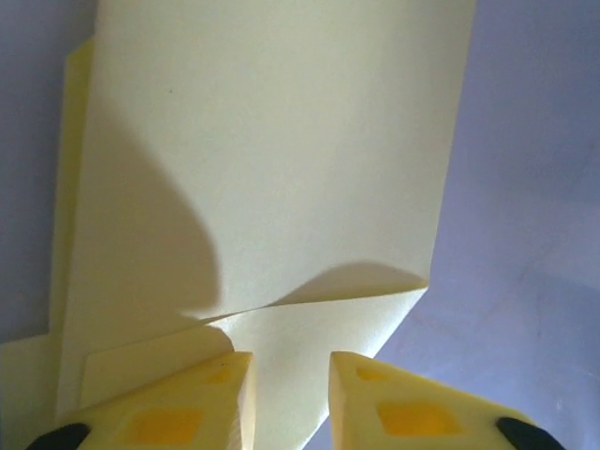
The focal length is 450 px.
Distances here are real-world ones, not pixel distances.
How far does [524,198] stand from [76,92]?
141 mm

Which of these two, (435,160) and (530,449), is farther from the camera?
(435,160)

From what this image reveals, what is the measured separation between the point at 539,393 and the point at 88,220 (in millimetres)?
198

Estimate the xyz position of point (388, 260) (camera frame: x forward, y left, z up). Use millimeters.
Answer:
(119, -23, -9)

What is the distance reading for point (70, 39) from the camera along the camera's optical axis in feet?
0.214

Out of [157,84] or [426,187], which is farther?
[426,187]

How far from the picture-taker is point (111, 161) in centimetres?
7.2

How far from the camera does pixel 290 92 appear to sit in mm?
90

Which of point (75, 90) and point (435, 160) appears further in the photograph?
point (435, 160)

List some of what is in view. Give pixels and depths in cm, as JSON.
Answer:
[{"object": "paper", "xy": [283, 105], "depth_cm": 9.0}]

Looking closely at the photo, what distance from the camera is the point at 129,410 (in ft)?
0.223

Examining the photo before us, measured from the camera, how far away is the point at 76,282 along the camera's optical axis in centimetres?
7.3

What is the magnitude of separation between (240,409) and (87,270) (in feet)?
0.110

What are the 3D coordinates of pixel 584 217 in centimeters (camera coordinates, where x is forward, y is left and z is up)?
(18.5, -11.5, 0.3)

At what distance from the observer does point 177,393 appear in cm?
7.3

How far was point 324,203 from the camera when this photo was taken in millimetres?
102

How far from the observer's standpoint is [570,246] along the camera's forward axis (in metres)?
0.184

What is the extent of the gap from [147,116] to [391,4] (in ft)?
0.204
